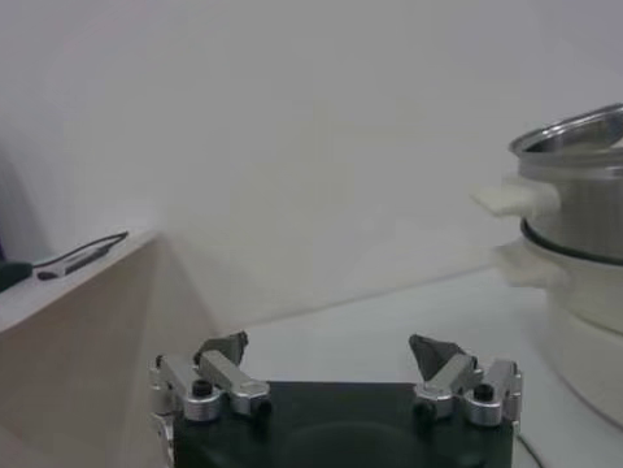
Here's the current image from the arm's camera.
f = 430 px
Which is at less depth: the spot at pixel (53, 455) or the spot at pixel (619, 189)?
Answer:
the spot at pixel (619, 189)
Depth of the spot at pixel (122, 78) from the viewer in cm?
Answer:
66.7 cm
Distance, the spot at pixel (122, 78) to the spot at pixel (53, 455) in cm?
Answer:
75.1 cm
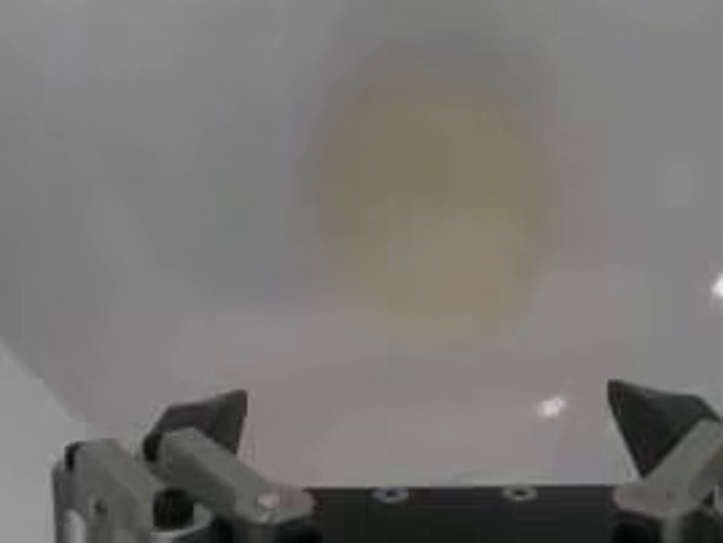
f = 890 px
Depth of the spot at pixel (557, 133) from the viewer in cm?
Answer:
31.0 cm
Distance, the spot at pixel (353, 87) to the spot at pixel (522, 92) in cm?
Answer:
6.1 cm
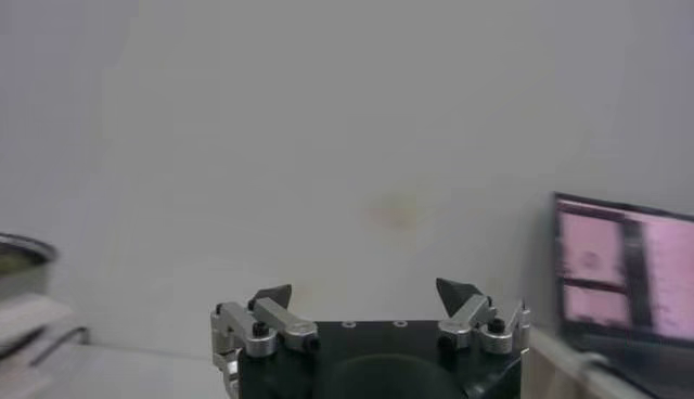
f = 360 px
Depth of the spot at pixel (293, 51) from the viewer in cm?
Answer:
64.5 cm
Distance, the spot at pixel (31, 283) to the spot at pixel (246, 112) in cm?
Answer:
41.2 cm
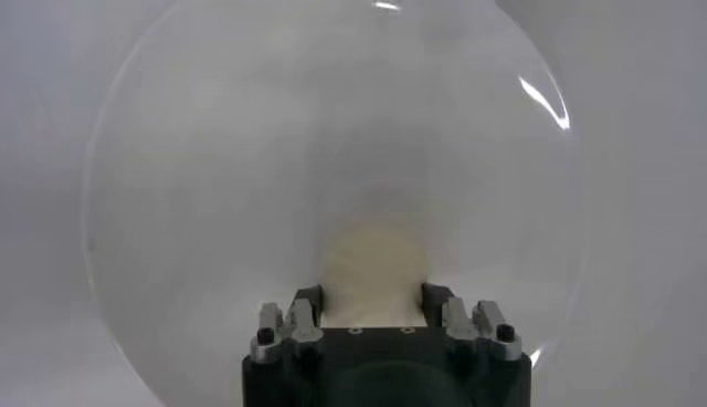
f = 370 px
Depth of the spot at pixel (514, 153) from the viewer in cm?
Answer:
25.7 cm
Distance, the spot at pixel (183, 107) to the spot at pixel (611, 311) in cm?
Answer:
34.8 cm
